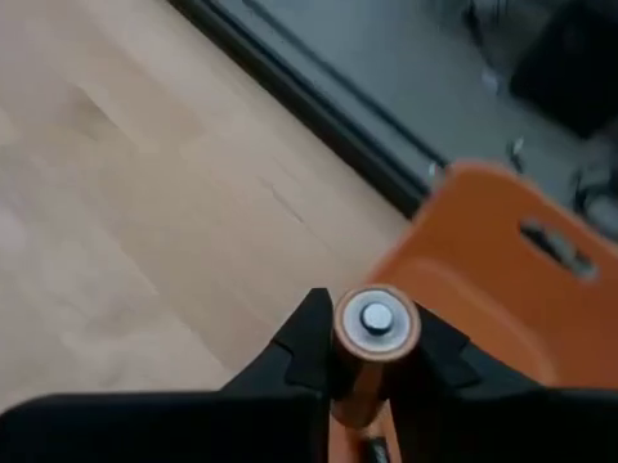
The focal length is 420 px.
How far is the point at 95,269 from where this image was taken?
21.6 cm

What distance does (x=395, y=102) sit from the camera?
1.794 meters

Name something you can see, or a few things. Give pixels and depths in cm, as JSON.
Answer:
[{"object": "copper-topped battery", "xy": [377, 327], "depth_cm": 7.8}]

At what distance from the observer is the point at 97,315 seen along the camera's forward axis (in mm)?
204

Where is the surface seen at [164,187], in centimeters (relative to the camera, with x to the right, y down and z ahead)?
(-8.7, -2.7, 25.4)

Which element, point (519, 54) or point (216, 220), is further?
point (519, 54)

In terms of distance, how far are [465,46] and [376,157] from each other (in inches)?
89.79

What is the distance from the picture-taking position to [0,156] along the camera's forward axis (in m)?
0.236

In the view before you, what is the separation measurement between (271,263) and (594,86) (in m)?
2.202

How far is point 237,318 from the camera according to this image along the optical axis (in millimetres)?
222

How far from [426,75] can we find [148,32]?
6.150 ft

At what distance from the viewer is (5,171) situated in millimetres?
232

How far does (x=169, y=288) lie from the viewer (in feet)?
0.724

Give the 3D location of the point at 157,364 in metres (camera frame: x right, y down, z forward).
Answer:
(-0.072, 0.064, 0.200)

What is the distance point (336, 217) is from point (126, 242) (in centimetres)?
12.7

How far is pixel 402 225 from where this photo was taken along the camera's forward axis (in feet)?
0.938

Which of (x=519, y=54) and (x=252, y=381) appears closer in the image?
(x=252, y=381)
